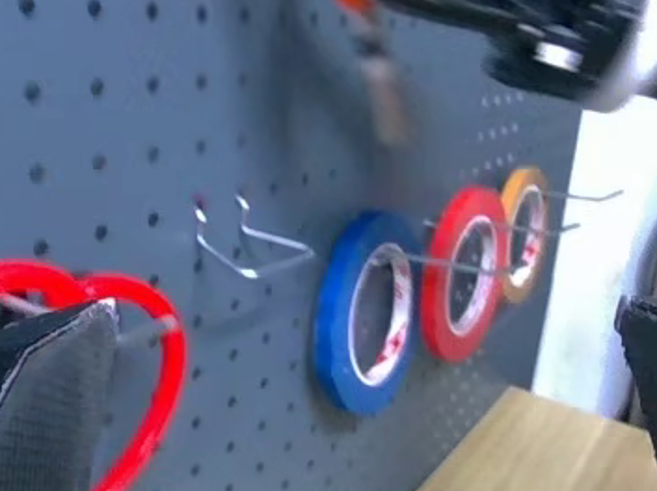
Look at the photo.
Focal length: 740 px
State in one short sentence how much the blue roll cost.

I can't tell the price of the blue roll from the photo.

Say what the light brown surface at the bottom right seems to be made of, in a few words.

Wood or wood-look board

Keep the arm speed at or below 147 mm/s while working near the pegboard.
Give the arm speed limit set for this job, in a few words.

147 mm/s

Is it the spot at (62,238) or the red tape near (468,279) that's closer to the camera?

spot at (62,238)

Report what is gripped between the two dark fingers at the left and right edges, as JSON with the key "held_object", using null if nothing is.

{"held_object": null}

